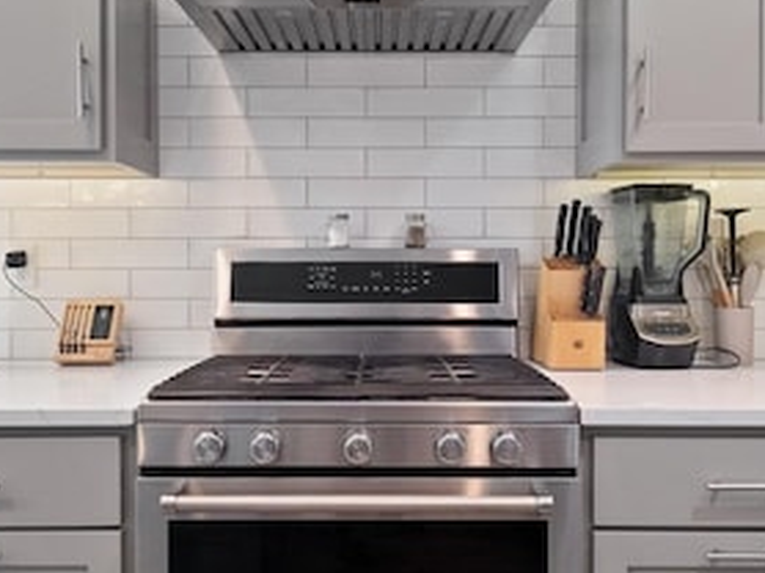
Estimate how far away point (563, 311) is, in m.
2.275
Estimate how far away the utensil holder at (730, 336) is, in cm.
241.0
